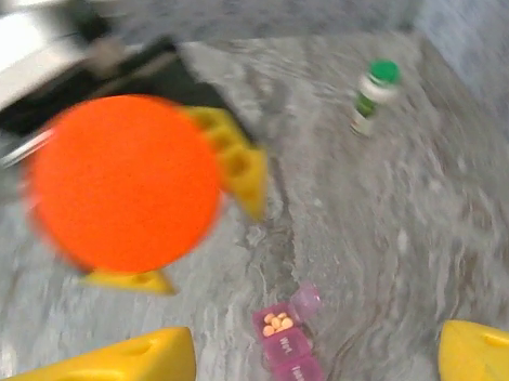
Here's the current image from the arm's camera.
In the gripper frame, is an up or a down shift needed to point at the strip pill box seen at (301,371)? down
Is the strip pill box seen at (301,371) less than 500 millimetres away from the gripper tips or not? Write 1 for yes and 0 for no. 1
